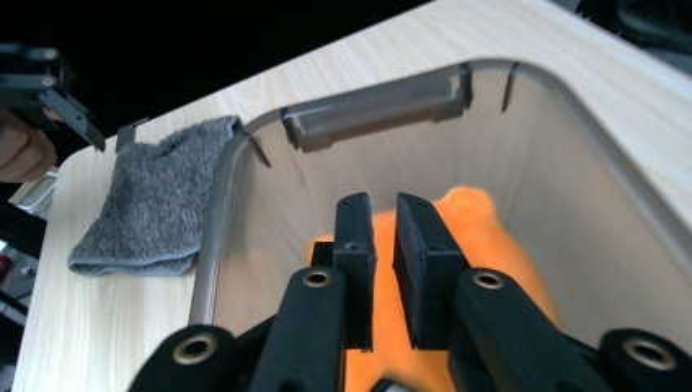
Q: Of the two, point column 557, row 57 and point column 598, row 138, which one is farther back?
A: The more distant is point column 557, row 57.
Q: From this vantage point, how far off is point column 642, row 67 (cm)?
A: 31.9 cm from the camera.
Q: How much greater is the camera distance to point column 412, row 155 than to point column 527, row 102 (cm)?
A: By about 4.2 cm.
